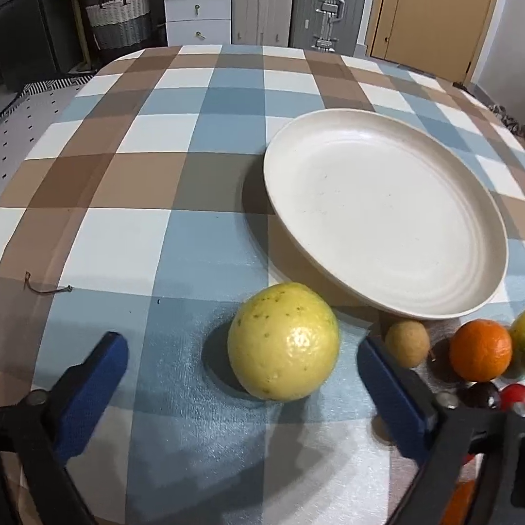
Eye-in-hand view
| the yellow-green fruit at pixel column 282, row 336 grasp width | 4.6 cm |
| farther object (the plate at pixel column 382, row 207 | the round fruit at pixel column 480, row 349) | The plate |
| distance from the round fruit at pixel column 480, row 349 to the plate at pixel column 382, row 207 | 12.5 cm |
